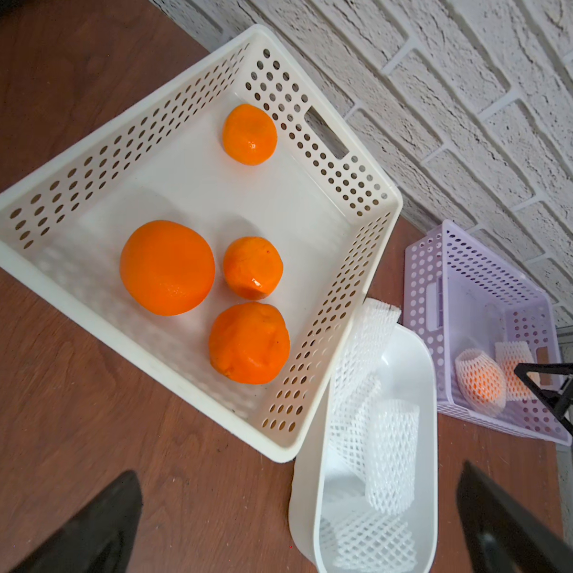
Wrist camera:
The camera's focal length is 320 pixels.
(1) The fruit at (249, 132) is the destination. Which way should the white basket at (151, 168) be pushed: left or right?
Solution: right
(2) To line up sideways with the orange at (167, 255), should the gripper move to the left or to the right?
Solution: left
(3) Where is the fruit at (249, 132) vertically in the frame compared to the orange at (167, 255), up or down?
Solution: up
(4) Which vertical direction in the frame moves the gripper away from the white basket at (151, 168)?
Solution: down
